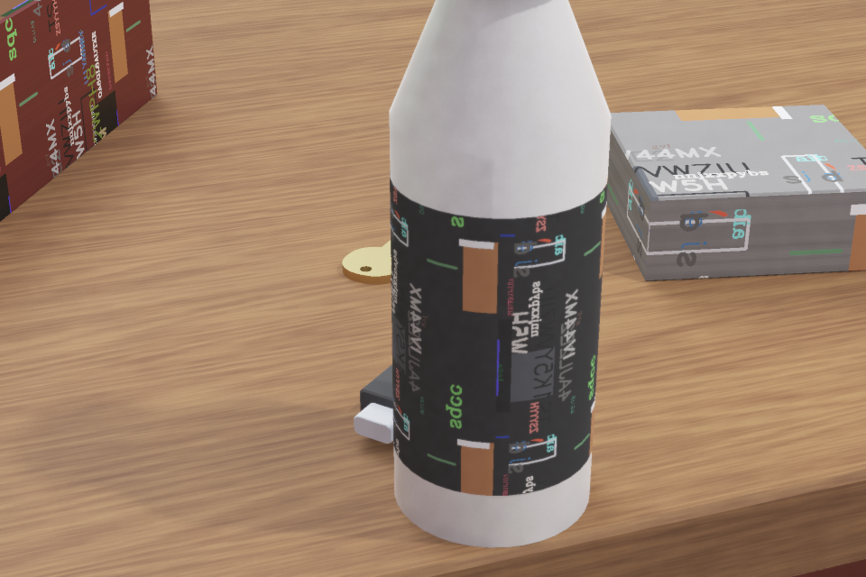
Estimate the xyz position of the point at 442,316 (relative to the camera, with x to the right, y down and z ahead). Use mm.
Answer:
(2, 6, 342)

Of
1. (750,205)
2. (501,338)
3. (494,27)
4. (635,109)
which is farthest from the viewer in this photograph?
(635,109)

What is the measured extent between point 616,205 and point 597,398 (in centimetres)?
11.6

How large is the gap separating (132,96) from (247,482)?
0.883 feet

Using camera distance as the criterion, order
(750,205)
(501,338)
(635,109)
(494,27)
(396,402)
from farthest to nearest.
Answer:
1. (635,109)
2. (750,205)
3. (396,402)
4. (501,338)
5. (494,27)

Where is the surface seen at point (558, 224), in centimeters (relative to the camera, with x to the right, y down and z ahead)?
(2.7, -1.4, 33.2)

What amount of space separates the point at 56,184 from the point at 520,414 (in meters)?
0.269

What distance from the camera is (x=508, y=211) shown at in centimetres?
32.7

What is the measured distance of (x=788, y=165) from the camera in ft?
1.639

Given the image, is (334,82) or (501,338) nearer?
(501,338)

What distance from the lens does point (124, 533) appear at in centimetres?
37.2

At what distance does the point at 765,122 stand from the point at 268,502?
243 millimetres

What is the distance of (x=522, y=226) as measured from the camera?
0.329m

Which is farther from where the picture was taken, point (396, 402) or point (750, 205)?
point (750, 205)

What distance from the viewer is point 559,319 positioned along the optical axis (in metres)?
0.343

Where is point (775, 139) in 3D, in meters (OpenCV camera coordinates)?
(0.116, -0.050, 0.520)

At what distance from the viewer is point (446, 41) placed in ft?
1.061

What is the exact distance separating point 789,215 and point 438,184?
0.628 feet

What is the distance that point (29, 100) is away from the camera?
1.765 feet

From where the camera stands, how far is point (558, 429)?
357mm

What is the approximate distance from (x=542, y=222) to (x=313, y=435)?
0.367 feet

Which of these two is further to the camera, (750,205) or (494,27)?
(750,205)

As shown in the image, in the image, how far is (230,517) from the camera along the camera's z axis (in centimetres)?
37.8
